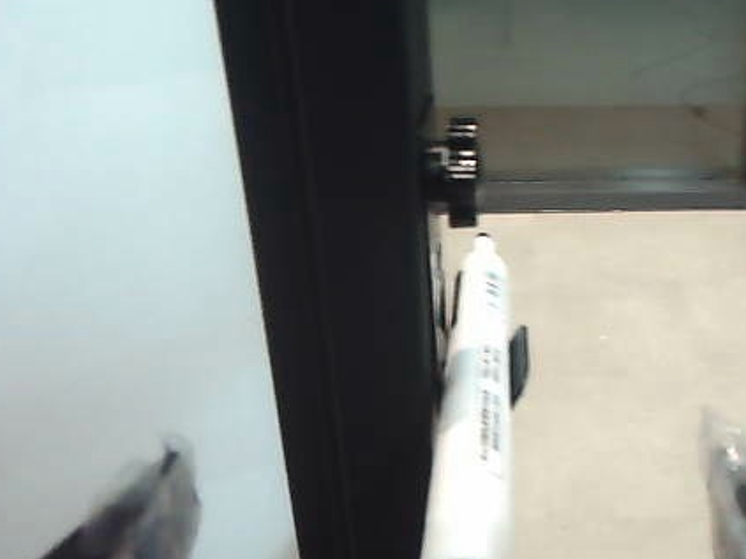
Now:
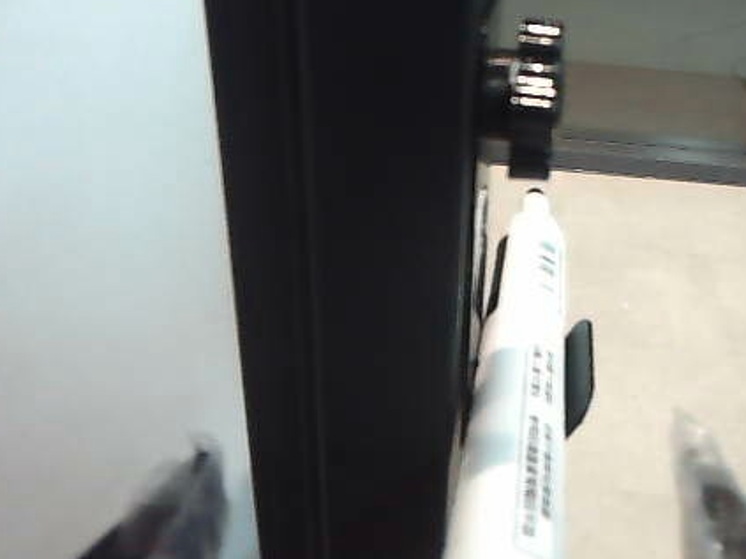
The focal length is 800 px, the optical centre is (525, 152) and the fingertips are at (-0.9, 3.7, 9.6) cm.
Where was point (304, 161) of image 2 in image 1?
[312, 225]
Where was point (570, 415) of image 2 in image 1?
[516, 390]
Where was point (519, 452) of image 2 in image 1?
[476, 413]
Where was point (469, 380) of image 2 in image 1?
[439, 374]
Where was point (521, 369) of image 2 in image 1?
[475, 361]
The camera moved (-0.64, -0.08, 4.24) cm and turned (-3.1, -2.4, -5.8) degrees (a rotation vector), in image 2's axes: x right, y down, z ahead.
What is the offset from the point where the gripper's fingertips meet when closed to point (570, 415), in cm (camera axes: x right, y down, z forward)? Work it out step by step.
Match in image 1: (516, 390)
Lens distortion: small
Corrected for the turn = (516, 390) rotated by (3.1, 2.4, 5.8) degrees = (528, 343)
Parallax in y = 343 - 415 = -72 px
Pixels from centre = 343 - 152 = 191 px
Depth = (focal length × move down - pixels from centre × move ahead) / parallax = (800 × (-0.08) - 191 × 4.24) / (-72) = (-64 - 809.84) / (-72) = -873.84 / (-72) = 12.1 cm
Right of the camera = (x - centre x) × depth / focal length = (570 - 525) × 12.1 / 800 = 0.7 cm
Down from the camera = (y - centre y) × depth / focal length = (415 - 152) × 12.1 / 800 = 4.0 cm
From the fingertips = (right, down, depth) - fingertips = (0.7, 4.0, 12.1) - (-0.9, 3.7, 9.6) = (1.6, 0.3, 2.5) cm
Is that point where the fingertips would close? no
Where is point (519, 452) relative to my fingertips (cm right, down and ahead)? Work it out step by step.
Match in image 1: (476, 413)
Lens distortion: small
Corrected for the turn = (476, 413) rotated by (3.1, 2.4, 5.8) degrees = (487, 361)
Parallax in y = 361 - 452 = -91 px
Pixels from centre = 361 - 152 = 209 px
Depth = (focal length × move down - pixels from centre × move ahead) / parallax = (800 × (-0.08) - 209 × 4.24) / (-91) = (-64 - 886.16) / (-91) = -950.16 / (-91) = 10.4 cm
Right of the camera = (x - centre x) × depth / focal length = (519 - 525) × 10.4 / 800 = -0.1 cm
Down from the camera = (y - centre y) × depth / focal length = (452 - 152) × 10.4 / 800 = 3.9 cm
From the fingertips = (right, down, depth) - fingertips = (-0.1, 3.9, 10.4) - (-0.9, 3.7, 9.6) = (0.8, 0.2, 0.8) cm
Is that point where the fingertips would close? maybe
